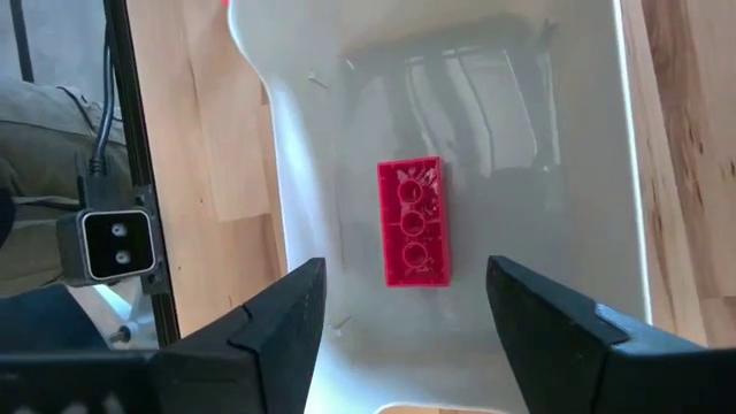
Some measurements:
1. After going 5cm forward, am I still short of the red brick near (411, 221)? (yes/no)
Yes.
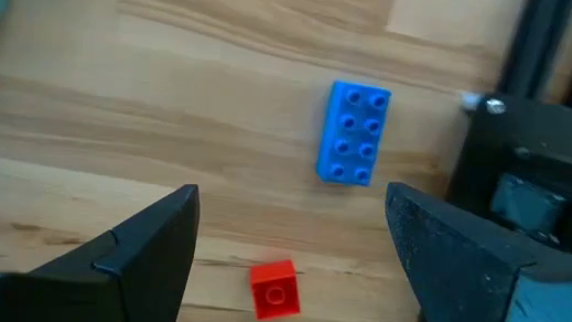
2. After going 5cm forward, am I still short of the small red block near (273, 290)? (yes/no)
Yes.
